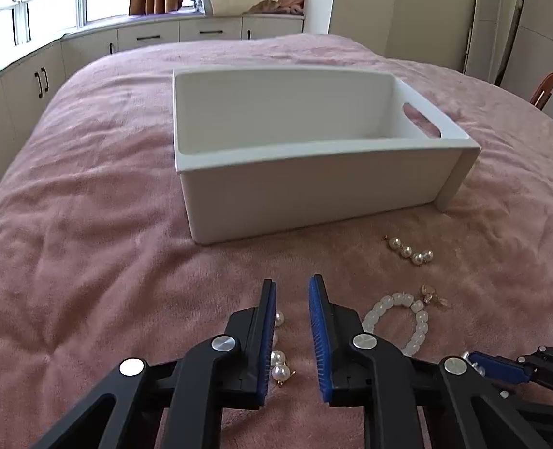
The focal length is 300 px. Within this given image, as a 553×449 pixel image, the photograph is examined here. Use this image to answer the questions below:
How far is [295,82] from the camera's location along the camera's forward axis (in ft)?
1.07

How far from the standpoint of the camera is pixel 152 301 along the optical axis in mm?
204

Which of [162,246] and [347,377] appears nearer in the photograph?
[347,377]

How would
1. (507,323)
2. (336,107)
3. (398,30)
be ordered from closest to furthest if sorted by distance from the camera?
(507,323) < (336,107) < (398,30)

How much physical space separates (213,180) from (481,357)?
0.822 ft

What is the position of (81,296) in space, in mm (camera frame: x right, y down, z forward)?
(-154, 58, 193)

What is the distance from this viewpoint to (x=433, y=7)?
1.32 meters

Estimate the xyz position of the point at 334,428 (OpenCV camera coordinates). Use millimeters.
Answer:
(35, 130, 153)

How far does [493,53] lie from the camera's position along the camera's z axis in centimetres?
161.0

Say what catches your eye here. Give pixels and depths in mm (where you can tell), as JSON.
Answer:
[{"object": "pink blanket", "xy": [92, 217], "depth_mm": 250}, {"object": "white bin", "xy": [310, 150], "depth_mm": 200}, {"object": "pearl drop earring", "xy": [278, 355]}]

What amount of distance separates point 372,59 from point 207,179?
59.1 cm

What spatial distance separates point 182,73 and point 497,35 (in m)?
2.59

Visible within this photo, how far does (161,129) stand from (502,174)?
49.2 centimetres

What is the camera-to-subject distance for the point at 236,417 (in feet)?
0.51

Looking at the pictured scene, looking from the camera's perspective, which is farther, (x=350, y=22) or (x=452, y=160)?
(x=350, y=22)

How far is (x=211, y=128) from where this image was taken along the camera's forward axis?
333 millimetres

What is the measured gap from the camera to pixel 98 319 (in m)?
0.18

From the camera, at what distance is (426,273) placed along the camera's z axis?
0.25m
